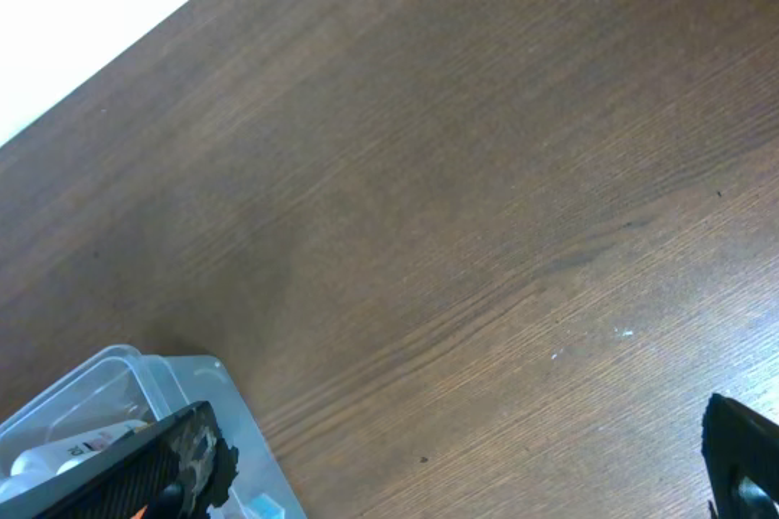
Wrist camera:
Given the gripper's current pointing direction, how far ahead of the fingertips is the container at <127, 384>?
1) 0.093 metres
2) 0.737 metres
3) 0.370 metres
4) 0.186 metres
4
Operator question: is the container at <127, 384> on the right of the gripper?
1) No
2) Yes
1
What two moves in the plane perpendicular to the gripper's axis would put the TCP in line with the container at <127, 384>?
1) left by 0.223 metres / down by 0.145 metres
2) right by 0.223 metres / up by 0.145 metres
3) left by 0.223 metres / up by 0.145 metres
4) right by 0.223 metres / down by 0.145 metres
1
